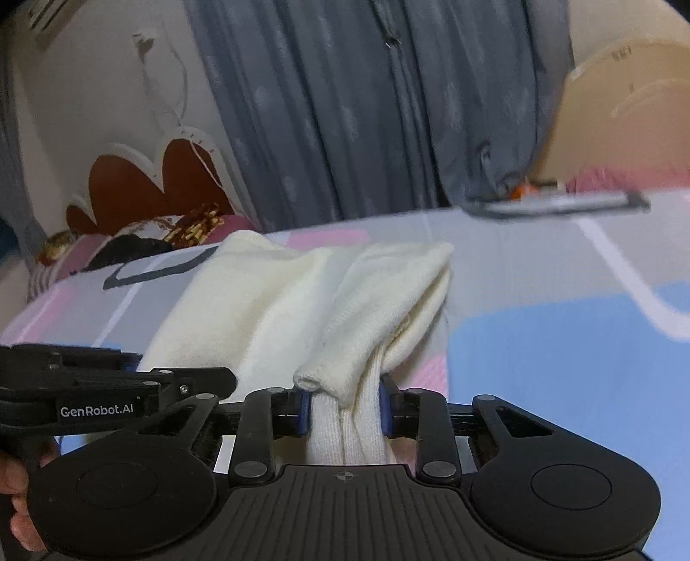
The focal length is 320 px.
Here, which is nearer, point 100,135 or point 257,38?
point 257,38

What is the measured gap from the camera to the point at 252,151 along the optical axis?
3.561 ft

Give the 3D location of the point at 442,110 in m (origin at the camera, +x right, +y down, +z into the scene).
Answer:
(0.314, -0.615, 0.869)

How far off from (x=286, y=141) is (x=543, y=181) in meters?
0.96

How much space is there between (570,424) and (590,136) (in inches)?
48.16

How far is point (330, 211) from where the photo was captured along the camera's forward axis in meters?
1.20

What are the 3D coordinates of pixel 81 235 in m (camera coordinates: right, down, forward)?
(-1.380, -0.336, 1.213)

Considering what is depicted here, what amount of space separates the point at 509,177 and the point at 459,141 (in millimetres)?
205

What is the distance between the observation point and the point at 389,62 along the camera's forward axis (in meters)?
0.84

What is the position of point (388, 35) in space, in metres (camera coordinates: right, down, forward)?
(0.138, -0.859, 0.766)

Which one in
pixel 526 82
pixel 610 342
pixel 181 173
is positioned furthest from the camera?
pixel 181 173

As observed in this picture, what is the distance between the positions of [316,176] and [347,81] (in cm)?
37.2

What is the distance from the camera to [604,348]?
0.563 ft

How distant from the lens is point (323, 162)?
107.7 cm

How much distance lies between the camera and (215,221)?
122.0cm

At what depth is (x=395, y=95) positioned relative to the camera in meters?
0.92

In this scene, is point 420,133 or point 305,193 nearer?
point 420,133

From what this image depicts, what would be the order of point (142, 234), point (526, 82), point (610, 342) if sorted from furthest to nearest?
1. point (142, 234)
2. point (526, 82)
3. point (610, 342)

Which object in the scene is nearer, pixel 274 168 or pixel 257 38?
pixel 257 38

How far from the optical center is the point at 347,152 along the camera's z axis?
3.442 feet

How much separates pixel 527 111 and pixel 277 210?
39.90 inches

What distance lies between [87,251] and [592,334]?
1737 millimetres

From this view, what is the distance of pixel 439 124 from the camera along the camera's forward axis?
2.971 ft
